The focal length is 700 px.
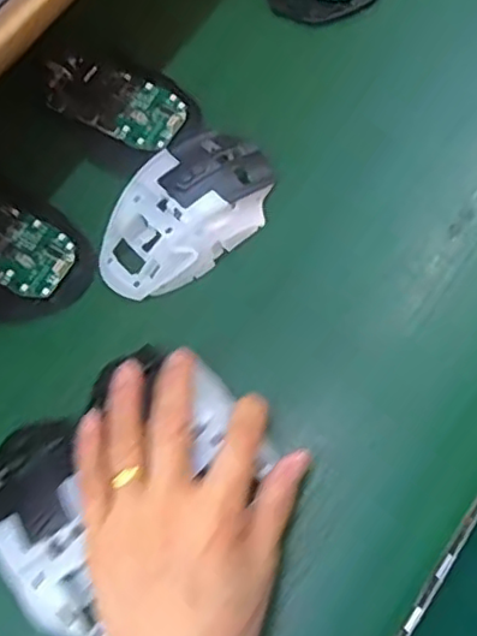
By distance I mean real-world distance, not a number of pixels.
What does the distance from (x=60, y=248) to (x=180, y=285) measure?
0.253 ft

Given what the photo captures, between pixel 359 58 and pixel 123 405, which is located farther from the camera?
pixel 359 58

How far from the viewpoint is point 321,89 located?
45.7 cm

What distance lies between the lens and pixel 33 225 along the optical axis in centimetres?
42.9

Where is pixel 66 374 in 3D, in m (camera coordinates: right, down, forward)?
(-0.095, 0.031, 0.396)

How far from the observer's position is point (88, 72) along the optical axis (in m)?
0.46

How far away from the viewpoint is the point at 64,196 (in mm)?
436

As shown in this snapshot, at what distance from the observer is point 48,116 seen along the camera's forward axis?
0.46m

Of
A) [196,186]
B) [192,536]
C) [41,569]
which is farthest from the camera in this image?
[196,186]

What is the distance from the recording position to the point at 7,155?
44.5 centimetres

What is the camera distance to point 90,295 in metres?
0.42

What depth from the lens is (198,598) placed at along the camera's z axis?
29.8 centimetres

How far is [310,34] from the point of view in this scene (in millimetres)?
460

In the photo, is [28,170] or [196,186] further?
[28,170]

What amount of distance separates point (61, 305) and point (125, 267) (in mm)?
44

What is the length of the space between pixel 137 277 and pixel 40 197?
0.288 ft

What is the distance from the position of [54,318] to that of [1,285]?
0.123ft

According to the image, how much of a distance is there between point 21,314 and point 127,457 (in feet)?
0.43

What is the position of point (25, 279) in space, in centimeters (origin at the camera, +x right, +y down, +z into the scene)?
(-12.5, -2.3, 41.6)

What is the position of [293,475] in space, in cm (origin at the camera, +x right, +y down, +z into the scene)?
(2.7, 7.5, 33.7)

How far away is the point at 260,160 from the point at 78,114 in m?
0.13

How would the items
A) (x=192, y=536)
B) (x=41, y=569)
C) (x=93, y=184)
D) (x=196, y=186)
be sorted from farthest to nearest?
(x=93, y=184) → (x=196, y=186) → (x=41, y=569) → (x=192, y=536)

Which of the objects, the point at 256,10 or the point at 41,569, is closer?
the point at 41,569
